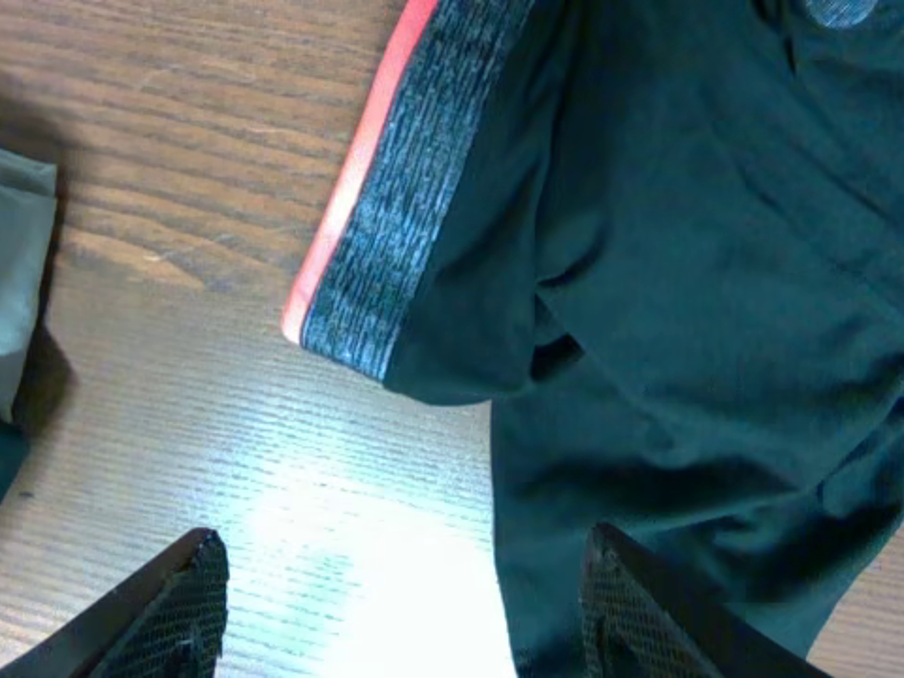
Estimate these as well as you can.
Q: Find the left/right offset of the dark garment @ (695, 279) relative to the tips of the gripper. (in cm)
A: Right: 12.2cm
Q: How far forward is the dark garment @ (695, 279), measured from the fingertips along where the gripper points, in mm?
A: 156mm
